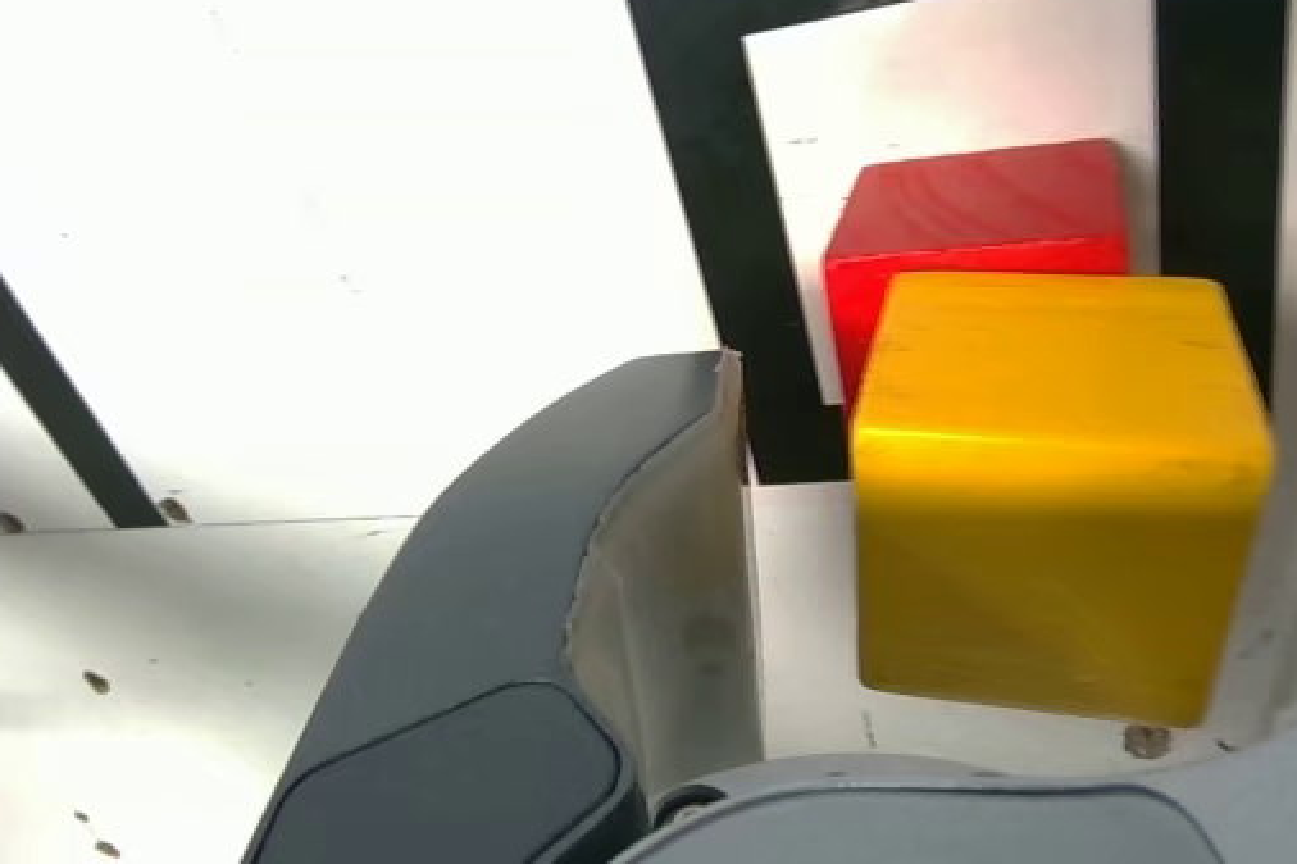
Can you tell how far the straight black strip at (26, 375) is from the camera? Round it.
25 cm from the camera.
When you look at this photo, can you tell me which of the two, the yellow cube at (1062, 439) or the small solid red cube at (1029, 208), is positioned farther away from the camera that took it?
Farther: the small solid red cube
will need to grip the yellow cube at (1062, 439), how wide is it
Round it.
4 cm, roughly.
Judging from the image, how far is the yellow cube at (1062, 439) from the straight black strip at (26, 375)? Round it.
26 cm
